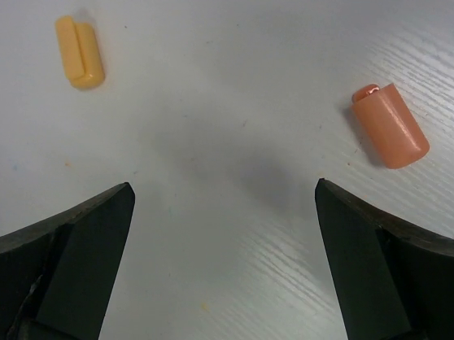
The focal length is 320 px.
In the left-right direction, how far is the yellow cap near (81,50) from the fingers? Report lengths in cm. Reply in plain English. -> Something like 9 centimeters to the left.
Quick one: is the orange cap near (390,125) leftward of the tool tip? -> no
What's the z-distance of the orange cap near (390,125) from the camera? Report lengths in cm. Reply in plain English. -> The camera is 16 centimeters from the orange cap near (390,125).
how far do I still have to push forward to be even with the yellow cap near (81,50)
Report lengths in cm. Reply in plain English. -> That'd be 10 centimeters.
